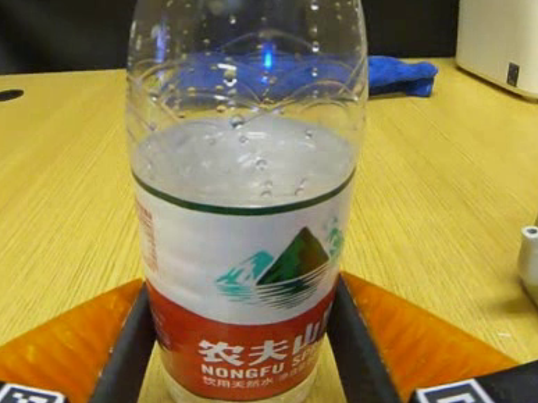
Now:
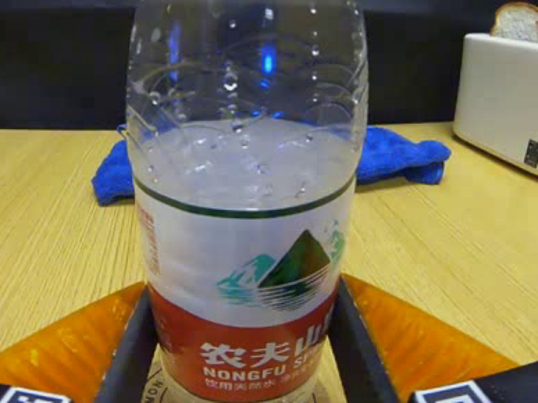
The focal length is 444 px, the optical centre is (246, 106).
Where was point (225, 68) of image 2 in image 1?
moved
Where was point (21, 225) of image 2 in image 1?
[108, 122]
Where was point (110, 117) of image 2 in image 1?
hidden
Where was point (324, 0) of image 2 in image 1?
moved
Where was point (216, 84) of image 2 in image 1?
moved
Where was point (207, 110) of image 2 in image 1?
moved
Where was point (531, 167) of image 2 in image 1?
[513, 87]
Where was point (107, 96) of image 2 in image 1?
hidden
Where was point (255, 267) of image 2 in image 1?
moved
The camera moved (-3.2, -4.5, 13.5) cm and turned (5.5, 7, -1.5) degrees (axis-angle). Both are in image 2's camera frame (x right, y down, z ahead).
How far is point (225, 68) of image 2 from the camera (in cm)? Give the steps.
In image 1: it moved, so can't triangulate
Depth ≈ 8.8 cm
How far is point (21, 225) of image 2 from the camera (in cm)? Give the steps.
In image 1: (108, 122)
Lens distortion: too large to triangulate
Depth ≈ 29.6 cm
